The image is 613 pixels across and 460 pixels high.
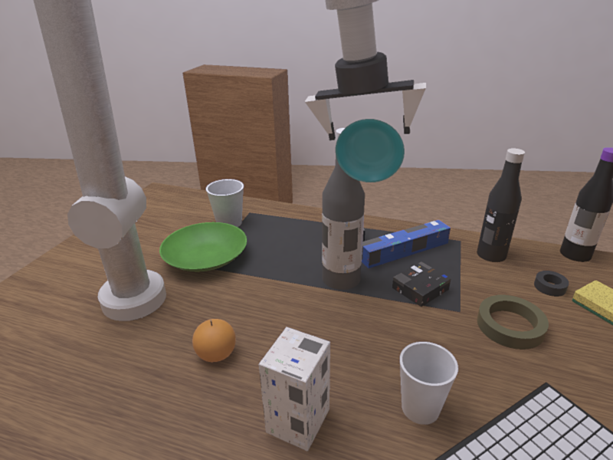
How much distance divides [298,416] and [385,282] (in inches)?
15.17

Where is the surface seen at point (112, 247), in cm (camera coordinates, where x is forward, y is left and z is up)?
(72.9, 32.0, -2.8)

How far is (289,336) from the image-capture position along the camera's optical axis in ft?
1.844

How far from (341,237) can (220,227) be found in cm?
33.9

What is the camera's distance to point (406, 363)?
23.81 inches

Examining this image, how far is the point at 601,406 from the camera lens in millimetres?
618

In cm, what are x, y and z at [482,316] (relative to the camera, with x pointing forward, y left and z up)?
(74.5, -29.6, -14.5)

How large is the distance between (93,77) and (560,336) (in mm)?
820

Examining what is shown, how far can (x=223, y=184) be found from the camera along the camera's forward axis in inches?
41.83

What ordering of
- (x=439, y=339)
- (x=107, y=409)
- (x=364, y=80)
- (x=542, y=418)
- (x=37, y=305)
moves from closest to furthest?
(x=364, y=80) < (x=542, y=418) < (x=107, y=409) < (x=439, y=339) < (x=37, y=305)

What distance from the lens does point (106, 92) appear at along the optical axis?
633mm

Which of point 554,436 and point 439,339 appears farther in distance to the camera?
point 439,339

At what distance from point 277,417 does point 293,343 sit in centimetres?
9.9

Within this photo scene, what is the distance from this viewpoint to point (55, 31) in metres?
0.559

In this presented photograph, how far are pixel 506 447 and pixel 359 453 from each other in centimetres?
18.3

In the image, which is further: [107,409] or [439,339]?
[439,339]

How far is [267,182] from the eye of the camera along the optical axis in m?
2.718

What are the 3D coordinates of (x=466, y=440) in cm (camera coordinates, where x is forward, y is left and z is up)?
(56.4, -20.4, -26.8)

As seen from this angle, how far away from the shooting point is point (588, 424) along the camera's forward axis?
0.577 meters

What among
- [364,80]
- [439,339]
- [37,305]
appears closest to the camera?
[364,80]

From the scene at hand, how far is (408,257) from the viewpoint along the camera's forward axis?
93.5 centimetres

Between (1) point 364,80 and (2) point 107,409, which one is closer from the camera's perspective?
(1) point 364,80

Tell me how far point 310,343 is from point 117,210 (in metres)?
0.369
